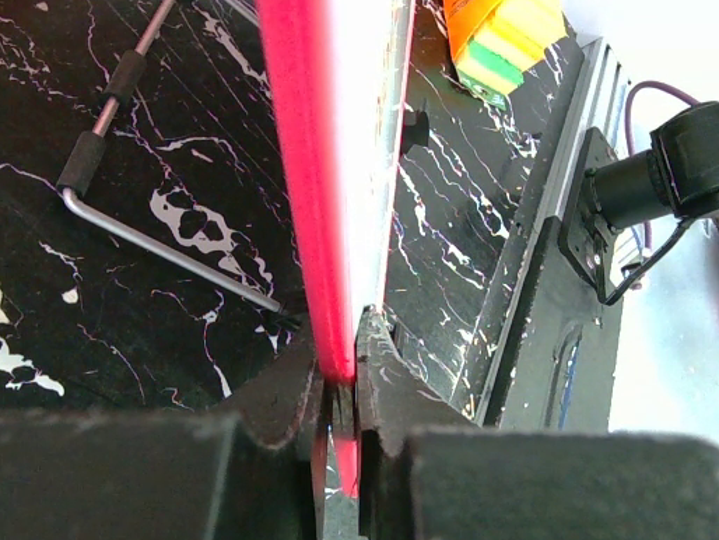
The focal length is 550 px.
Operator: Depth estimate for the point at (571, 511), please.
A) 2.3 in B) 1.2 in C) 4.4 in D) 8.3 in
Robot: B
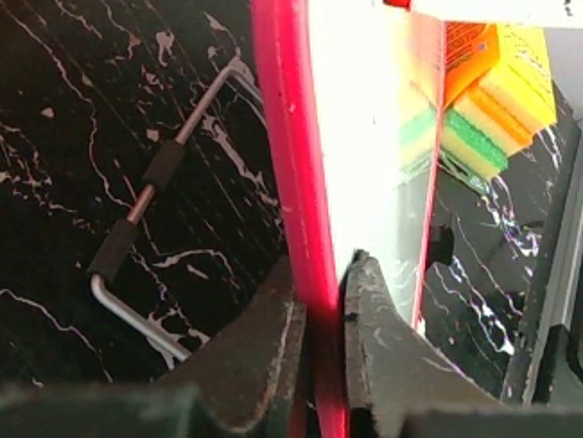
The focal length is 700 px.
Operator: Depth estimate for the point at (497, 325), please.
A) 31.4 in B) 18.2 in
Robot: B
